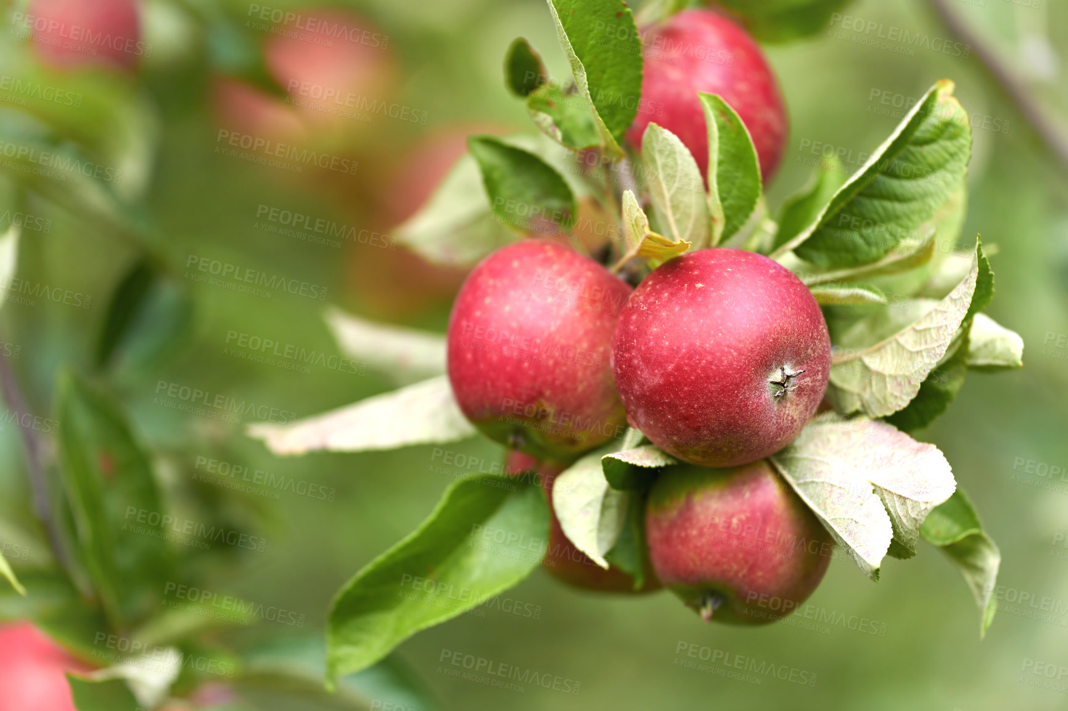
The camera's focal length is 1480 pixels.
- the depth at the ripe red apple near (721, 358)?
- The depth is 0.45 m.
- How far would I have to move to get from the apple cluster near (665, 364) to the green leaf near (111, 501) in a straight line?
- The distance is about 0.26 m.
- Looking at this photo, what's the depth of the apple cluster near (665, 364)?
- I'd say 0.45 m.
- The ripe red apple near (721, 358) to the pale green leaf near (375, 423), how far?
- The distance is about 0.14 m.
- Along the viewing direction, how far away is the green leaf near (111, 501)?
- Roughly 0.59 m.
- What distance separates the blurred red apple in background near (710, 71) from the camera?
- About 0.52 m from the camera.
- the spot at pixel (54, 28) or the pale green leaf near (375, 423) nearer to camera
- The pale green leaf near (375, 423) is closer to the camera.
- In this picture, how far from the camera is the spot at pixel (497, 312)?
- Roughly 0.49 m from the viewpoint.
